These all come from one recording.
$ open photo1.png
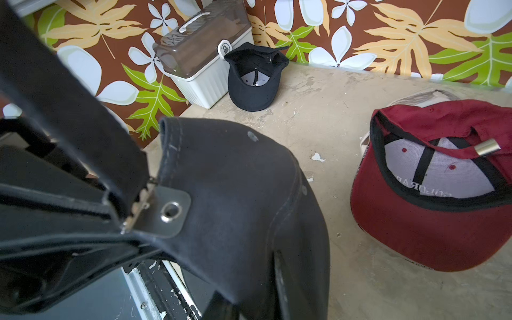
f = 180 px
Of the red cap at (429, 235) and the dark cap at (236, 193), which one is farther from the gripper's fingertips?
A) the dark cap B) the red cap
B
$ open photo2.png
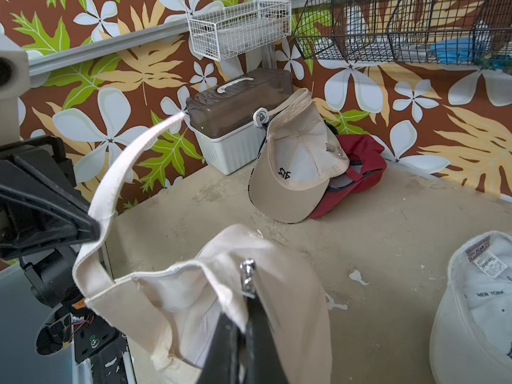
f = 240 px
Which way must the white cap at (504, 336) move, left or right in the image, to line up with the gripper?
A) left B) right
A
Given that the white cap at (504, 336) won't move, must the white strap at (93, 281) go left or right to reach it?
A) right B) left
A
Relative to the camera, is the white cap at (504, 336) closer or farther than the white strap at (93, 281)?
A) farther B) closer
A
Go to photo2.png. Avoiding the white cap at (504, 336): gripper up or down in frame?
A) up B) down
A
